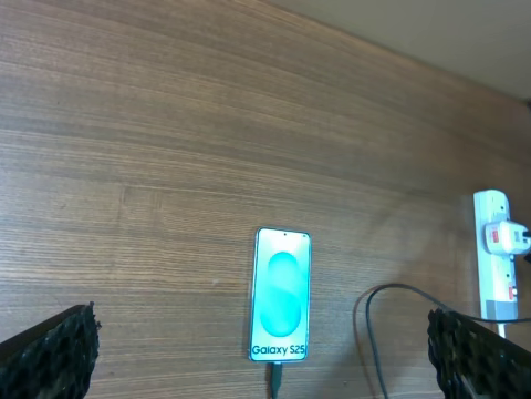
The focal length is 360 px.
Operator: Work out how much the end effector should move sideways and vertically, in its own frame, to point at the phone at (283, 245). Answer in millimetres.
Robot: right by 15mm / down by 160mm
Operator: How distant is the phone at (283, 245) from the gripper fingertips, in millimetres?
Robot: 326mm
